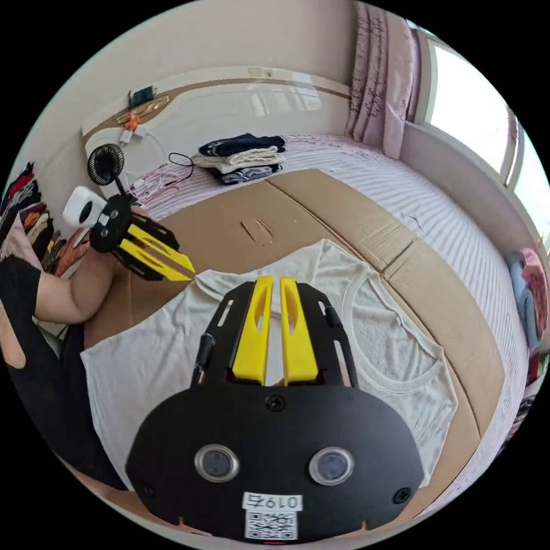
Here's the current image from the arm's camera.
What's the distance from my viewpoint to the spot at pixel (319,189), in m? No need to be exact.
0.61 meters

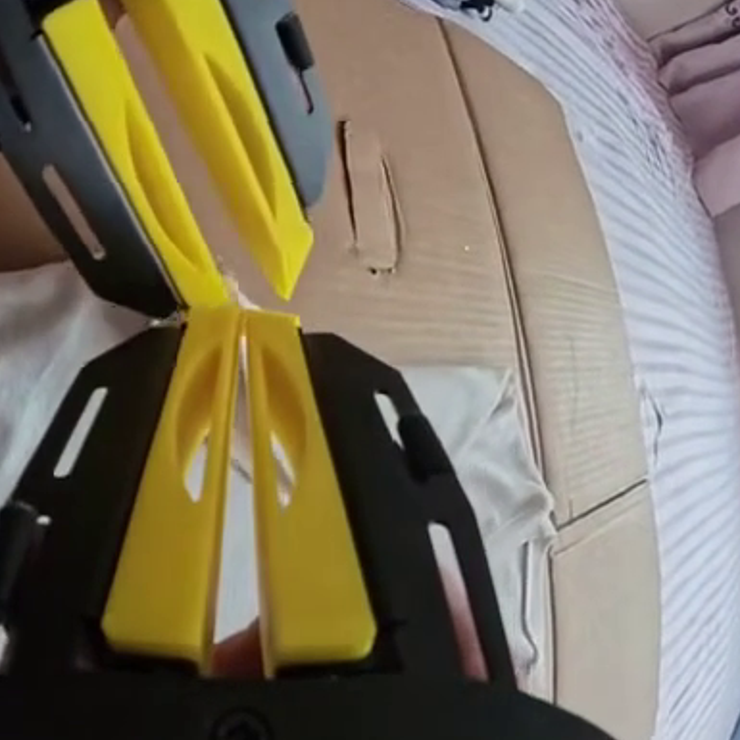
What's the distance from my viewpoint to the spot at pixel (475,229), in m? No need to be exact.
0.58 meters

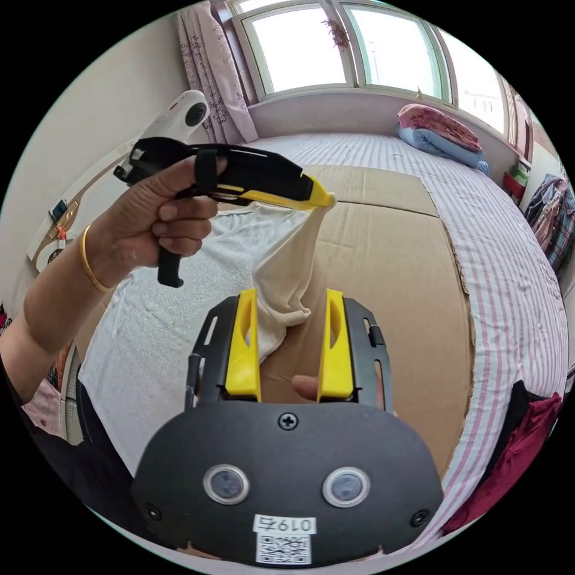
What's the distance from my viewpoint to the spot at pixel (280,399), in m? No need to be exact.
0.23 meters

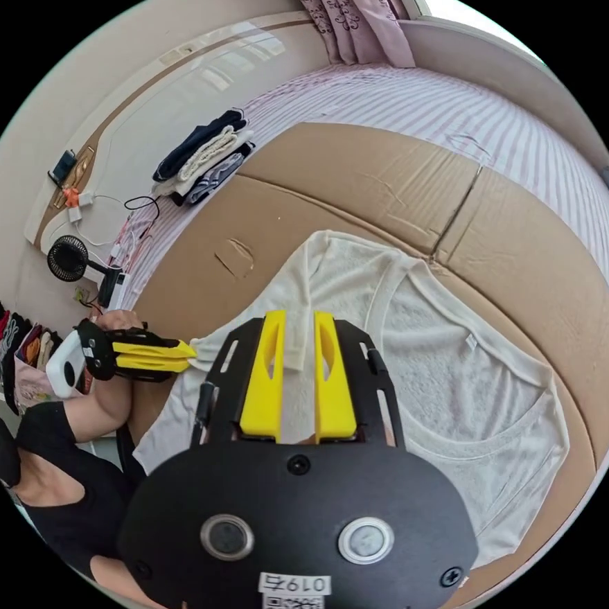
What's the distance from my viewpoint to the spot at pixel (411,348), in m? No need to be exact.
0.23 meters

